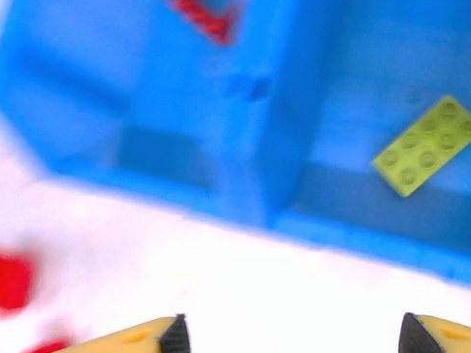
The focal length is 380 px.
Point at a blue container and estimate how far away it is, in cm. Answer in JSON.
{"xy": [260, 132], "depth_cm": 17.3}
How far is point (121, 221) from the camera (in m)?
0.302
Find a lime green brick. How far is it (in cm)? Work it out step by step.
Pixel: (446, 128)
Endpoints: (387, 180), (466, 111)
Size in the image = sqrt((466 - 387)^2 + (180 - 111)^2) = 105 px
Physical size: about 6.4 cm
Depth = focal length * physical size / size in the image = 380 * 6.4 / 105 = 23.2 cm
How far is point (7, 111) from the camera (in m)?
0.215
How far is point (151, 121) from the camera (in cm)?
30.3
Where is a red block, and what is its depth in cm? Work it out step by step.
Pixel: (8, 277)
Endpoints: (2, 310), (12, 254)
Size in the image = sqrt((12 - 2)^2 + (310 - 254)^2) = 57 px
Physical size: about 4.4 cm
Depth = focal length * physical size / size in the image = 380 * 4.4 / 57 = 29.3 cm
